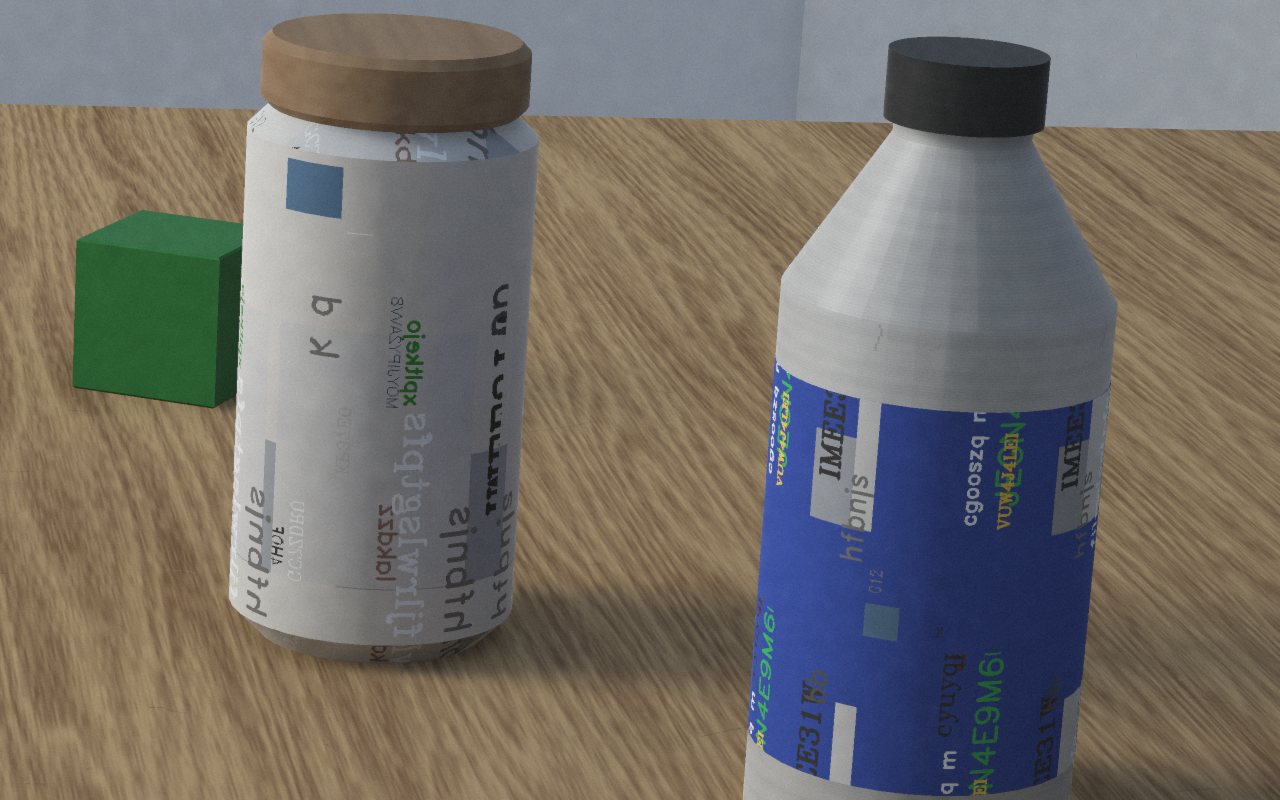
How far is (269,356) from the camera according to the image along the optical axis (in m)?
0.85

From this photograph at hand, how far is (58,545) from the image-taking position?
926mm

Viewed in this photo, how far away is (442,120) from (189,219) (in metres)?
0.26

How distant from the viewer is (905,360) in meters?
0.74

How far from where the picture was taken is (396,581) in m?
0.85

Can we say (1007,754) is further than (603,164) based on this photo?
No

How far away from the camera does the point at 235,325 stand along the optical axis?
104.9 cm

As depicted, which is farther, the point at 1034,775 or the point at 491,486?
the point at 491,486

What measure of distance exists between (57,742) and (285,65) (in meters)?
0.14

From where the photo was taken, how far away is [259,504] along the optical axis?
33.74 inches

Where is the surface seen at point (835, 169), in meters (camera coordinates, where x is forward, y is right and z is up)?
(1.380, 0.066, 0.077)

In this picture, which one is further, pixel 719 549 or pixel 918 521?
pixel 719 549

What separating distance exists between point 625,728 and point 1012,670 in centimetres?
10.3

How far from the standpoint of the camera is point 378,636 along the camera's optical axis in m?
0.85

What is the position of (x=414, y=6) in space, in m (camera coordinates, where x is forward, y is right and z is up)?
(4.210, -0.231, 0.404)

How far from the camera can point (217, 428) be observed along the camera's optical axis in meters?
1.03

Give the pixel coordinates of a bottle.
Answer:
(934,459)
